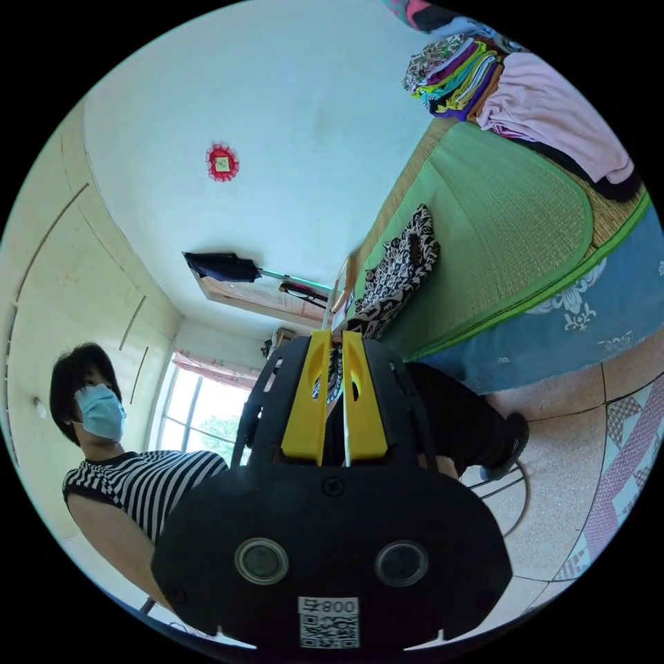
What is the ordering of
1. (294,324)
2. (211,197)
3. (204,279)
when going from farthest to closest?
1. (294,324)
2. (204,279)
3. (211,197)

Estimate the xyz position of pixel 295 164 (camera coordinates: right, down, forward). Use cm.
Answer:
(-28.4, -121.9, 103.5)

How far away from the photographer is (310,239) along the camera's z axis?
1696 millimetres

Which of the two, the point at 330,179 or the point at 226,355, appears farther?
the point at 226,355

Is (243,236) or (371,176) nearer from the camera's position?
(371,176)

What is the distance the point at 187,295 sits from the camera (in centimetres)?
309.7

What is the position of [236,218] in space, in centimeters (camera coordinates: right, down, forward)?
(-95.1, -113.7, 152.1)

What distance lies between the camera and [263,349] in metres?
3.67

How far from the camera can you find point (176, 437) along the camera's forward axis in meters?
3.46

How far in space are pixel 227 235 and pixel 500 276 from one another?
2283 mm

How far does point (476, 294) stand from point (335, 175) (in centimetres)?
131.9

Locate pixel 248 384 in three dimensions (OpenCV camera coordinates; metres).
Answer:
(-1.905, 1.034, 3.922)

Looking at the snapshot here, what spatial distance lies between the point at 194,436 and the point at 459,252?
5587 mm

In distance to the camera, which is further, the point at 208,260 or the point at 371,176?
the point at 208,260

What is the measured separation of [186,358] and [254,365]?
1699 millimetres

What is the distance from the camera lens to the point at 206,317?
3.82 m

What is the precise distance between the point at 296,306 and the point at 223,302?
1.42 metres

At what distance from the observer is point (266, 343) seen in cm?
373.7

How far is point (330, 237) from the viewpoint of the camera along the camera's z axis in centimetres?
163.6

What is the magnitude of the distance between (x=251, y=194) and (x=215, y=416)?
15.025 ft

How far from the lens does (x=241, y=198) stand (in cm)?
131.5

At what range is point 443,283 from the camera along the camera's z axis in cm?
46.8

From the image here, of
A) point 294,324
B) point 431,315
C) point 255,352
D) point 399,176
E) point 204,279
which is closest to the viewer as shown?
point 431,315
